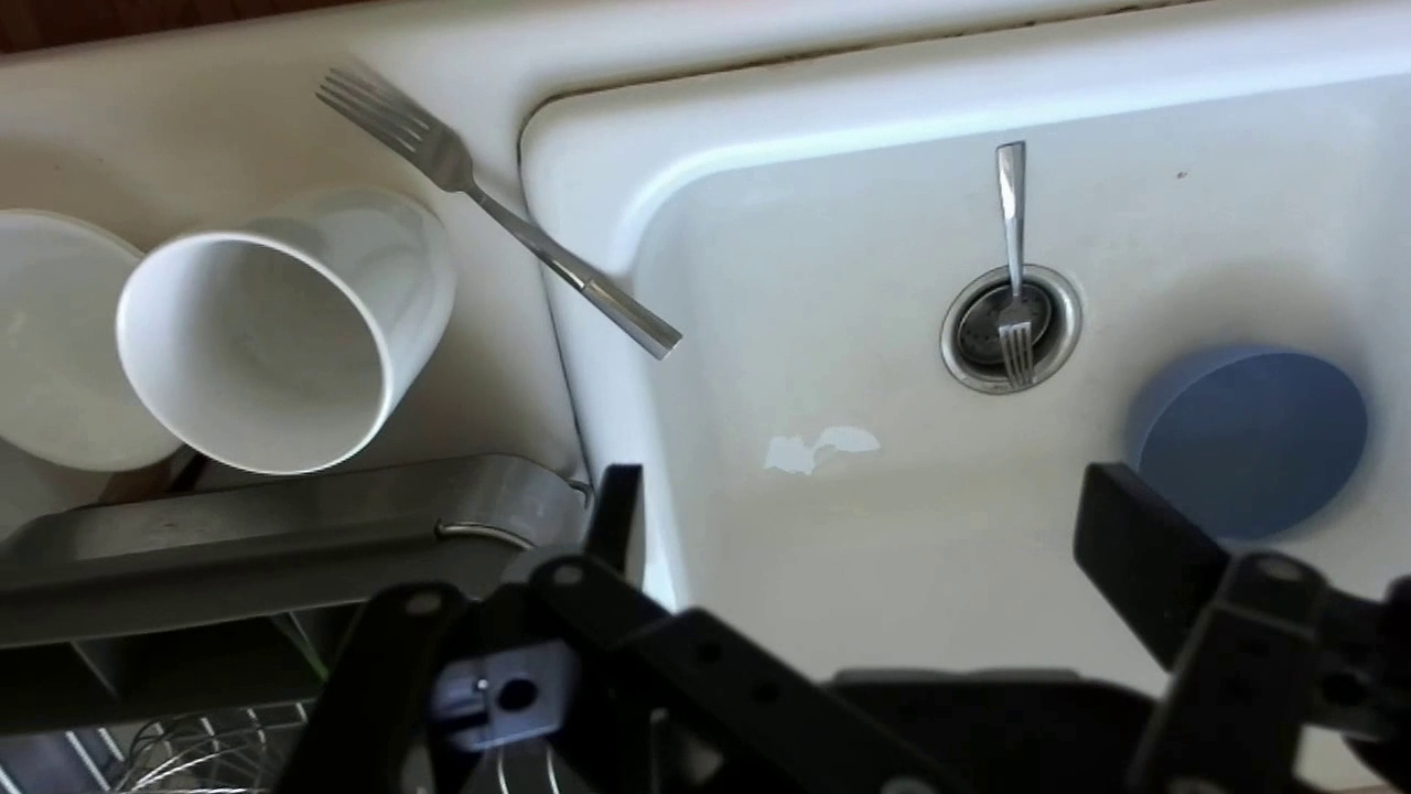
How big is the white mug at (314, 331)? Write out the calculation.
Real size: about 13.7 cm
Edge pixels: (135, 391), (453, 285)
Apparent size = sqrt((453 - 135)^2 + (391 - 285)^2) = 335 px
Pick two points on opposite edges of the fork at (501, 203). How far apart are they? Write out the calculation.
Real size: about 21.0 cm
Edge pixels: (329, 71), (679, 340)
Apparent size = sqrt((679 - 329)^2 + (340 - 71)^2) = 441 px
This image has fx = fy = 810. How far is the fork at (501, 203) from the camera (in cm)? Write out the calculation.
Depth = focal length * real size / apparent size = 810 * 21.0 / 441 = 38.6 cm
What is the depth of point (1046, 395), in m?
0.70
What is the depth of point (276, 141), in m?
0.40
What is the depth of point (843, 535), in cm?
74.0
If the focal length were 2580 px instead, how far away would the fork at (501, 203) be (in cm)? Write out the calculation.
Depth = focal length * real size / apparent size = 2580 * 21.0 / 441 = 122.9 cm
